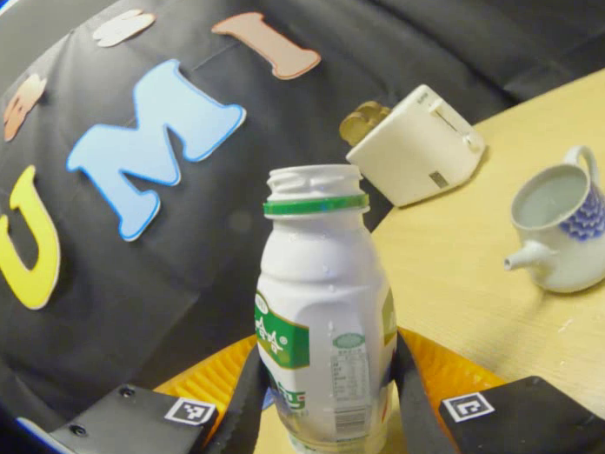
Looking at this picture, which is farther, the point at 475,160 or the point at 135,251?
the point at 135,251

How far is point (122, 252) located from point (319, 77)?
25.89 inches

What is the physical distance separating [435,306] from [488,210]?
17.3 centimetres

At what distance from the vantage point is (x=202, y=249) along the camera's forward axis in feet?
1.803

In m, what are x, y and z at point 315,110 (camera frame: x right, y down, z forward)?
(0.027, -0.311, 0.611)

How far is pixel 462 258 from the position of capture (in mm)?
293

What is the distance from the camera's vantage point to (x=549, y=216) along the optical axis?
149mm

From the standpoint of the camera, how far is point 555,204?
145 millimetres

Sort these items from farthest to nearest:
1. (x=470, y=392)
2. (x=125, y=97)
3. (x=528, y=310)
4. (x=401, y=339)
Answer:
1. (x=125, y=97)
2. (x=528, y=310)
3. (x=401, y=339)
4. (x=470, y=392)

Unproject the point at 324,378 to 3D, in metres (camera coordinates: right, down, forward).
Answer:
(0.007, 0.065, 0.091)

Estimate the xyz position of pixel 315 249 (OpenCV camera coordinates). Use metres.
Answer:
(0.004, 0.008, 0.094)

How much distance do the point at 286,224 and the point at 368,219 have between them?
0.558 metres

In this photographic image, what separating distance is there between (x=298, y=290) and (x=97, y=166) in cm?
64.3

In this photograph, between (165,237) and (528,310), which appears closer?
(528,310)

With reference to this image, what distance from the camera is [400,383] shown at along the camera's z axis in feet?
0.304

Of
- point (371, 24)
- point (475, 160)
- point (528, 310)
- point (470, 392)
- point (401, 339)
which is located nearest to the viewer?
point (470, 392)

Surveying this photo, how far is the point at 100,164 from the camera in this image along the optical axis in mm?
500

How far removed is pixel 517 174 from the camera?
309 mm

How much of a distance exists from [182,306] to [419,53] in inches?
38.01

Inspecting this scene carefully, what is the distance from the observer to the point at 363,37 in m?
0.631

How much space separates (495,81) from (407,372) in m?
0.881

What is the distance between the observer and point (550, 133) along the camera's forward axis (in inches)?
11.18

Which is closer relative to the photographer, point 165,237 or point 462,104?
point 165,237
